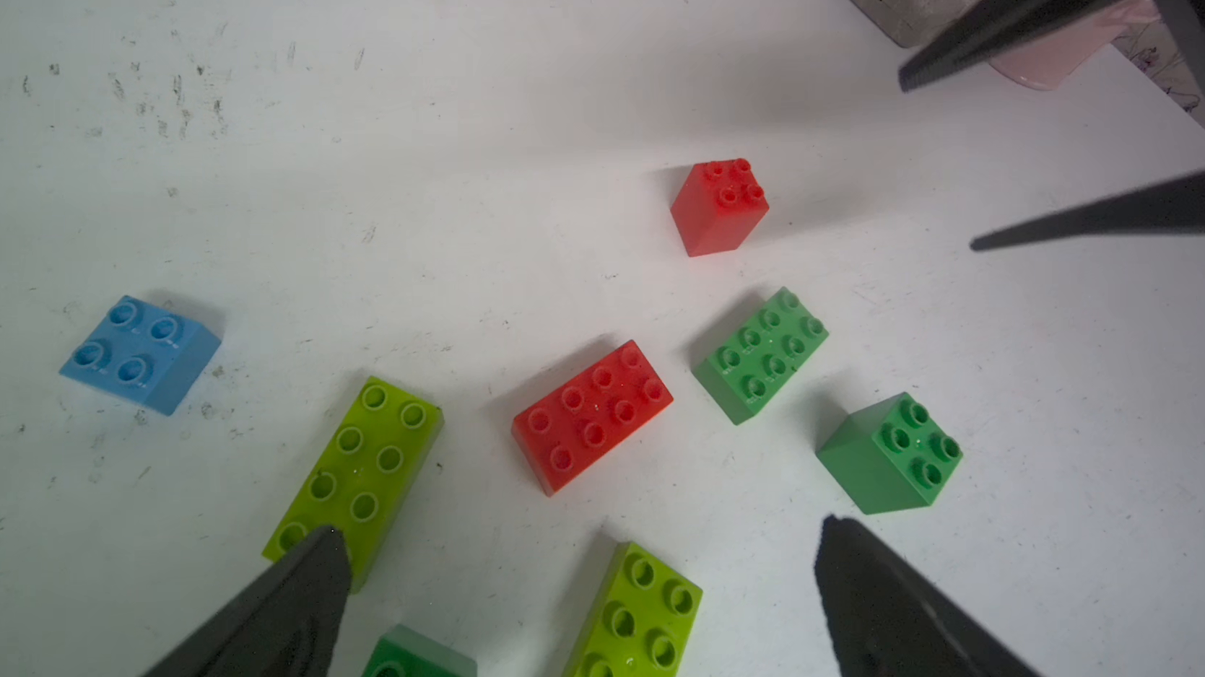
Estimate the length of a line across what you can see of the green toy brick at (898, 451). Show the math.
Physical size ≈ 4.8 cm
Endpoints: (850, 496), (933, 420)
Size in pixels = sqrt((933 - 850)^2 + (496 - 420)^2) = 113 px
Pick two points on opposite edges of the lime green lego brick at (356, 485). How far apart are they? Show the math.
Physical size ≈ 3.3 cm
Endpoints: (316, 465), (399, 506)
Size in pixels = sqrt((399 - 316)^2 + (506 - 465)^2) = 93 px
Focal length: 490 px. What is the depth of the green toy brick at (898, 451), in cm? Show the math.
Distance = focal length * physical size / size in pixels = 490 * 4.8 / 113 = 20.8 cm
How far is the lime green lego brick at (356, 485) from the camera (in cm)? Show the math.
Distance = focal length * physical size / size in pixels = 490 * 3.3 / 93 = 17.4 cm
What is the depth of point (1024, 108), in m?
0.418
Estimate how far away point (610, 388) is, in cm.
20.9
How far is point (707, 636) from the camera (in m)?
0.190
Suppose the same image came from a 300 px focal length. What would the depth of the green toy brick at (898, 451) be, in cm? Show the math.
Distance = focal length * physical size / size in pixels = 300 * 4.8 / 113 = 12.7 cm
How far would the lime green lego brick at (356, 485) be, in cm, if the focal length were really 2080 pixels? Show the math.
Distance = focal length * physical size / size in pixels = 2080 * 3.3 / 93 = 73.8 cm
